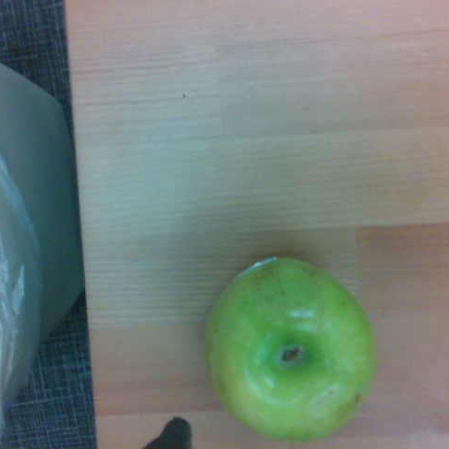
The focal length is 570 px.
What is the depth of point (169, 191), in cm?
26.4
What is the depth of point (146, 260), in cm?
26.6
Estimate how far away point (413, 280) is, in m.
0.264
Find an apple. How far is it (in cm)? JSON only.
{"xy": [290, 354], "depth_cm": 21.0}
